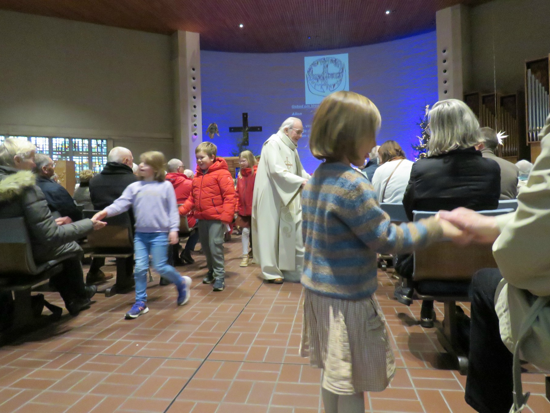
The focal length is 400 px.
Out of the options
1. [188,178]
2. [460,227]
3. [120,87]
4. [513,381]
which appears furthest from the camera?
[120,87]

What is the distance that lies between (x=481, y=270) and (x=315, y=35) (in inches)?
521

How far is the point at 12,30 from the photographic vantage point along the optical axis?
36.3 ft

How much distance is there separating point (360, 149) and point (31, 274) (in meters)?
2.73

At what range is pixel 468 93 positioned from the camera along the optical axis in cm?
1109

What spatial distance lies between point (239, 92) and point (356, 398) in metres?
15.1

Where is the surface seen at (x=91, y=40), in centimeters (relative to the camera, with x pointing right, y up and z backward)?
(-556, 502, -1214)

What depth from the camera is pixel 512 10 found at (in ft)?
35.4

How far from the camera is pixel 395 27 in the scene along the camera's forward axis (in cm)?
1284

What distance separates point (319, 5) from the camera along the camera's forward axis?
36.4 feet

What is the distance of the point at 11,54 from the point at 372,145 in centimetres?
1285

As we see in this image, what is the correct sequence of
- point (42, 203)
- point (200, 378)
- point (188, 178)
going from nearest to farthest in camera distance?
point (200, 378)
point (42, 203)
point (188, 178)

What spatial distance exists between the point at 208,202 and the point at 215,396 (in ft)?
8.48

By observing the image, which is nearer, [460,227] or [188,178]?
[460,227]

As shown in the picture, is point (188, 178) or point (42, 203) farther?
point (188, 178)

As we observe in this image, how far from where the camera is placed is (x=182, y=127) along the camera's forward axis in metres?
12.8

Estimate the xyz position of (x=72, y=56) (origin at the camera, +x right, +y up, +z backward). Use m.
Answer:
(-6.02, 4.45, -11.91)

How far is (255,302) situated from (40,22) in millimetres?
11672

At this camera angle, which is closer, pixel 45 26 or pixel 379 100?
pixel 45 26

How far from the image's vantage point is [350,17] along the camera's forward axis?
11.9 metres

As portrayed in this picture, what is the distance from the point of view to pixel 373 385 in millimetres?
1433

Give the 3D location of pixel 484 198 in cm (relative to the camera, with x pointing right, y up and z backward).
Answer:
(127, 5, -244)

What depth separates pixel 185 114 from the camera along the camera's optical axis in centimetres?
1286
